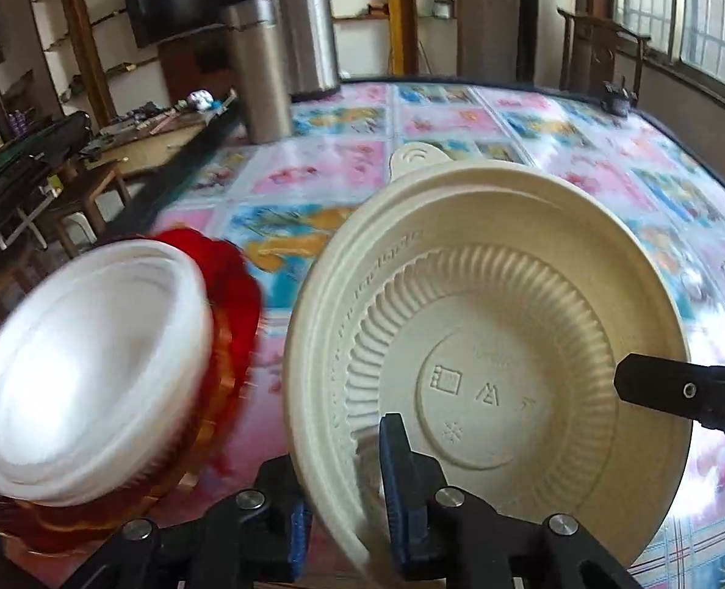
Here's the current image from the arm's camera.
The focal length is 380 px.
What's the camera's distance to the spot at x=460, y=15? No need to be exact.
Roughly 176 centimetres.
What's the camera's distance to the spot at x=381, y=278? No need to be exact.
Roughly 12 centimetres.
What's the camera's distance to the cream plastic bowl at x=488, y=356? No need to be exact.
Roughly 14 centimetres.
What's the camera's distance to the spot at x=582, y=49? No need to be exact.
Roughly 129 centimetres.
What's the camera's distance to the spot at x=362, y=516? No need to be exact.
Roughly 8 centimetres.
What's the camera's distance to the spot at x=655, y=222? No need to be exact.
Roughly 29 centimetres.
